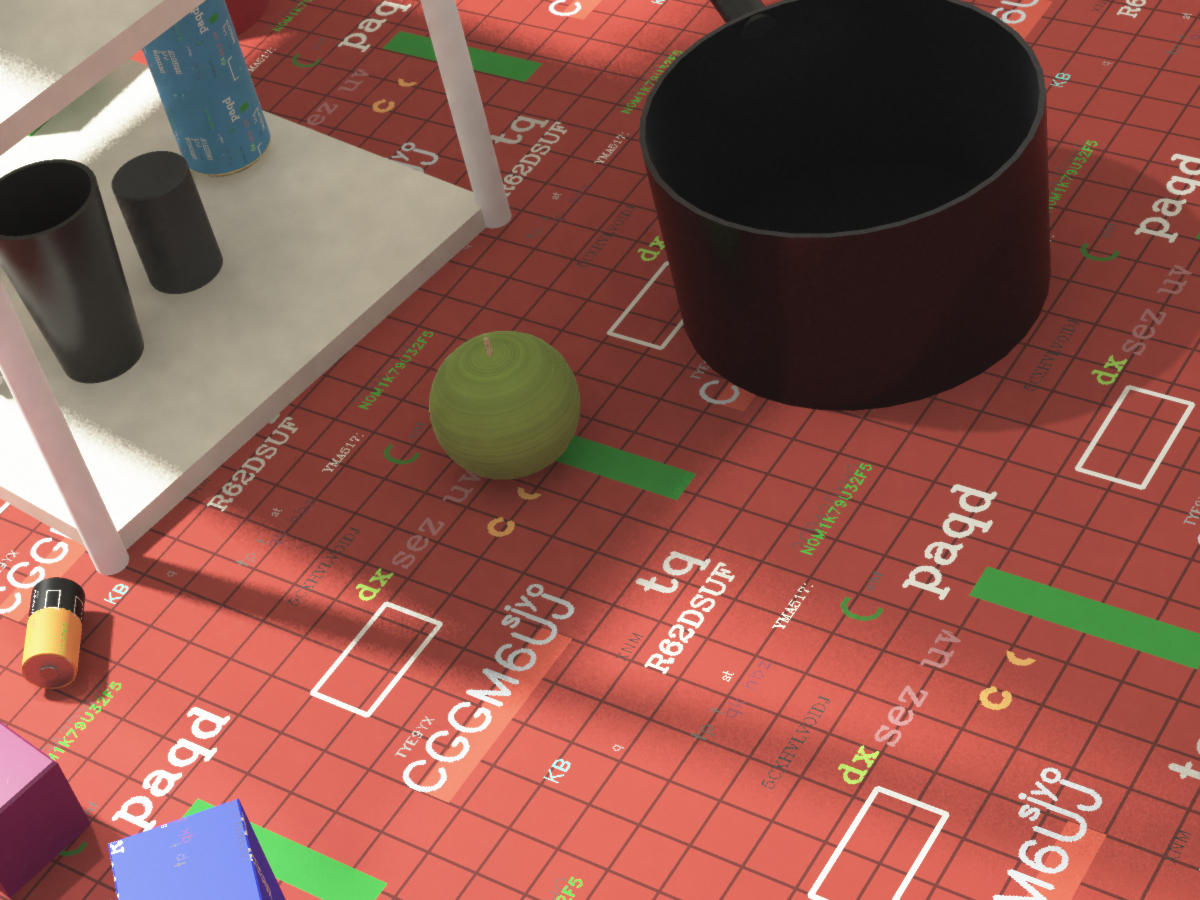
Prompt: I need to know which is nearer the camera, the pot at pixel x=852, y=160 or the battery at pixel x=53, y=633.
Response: Pretty sure it's the battery.

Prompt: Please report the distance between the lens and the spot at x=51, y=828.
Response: 1.06 metres from the camera.

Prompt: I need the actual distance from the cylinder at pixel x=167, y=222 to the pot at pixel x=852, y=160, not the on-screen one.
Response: Somewhere around 0.38 metres.

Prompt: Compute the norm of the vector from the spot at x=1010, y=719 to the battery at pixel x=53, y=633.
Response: I'd say 0.45 metres.

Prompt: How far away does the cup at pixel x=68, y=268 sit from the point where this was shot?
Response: Roughly 1.22 metres.

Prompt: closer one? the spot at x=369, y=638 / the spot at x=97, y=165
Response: It's the spot at x=369, y=638.

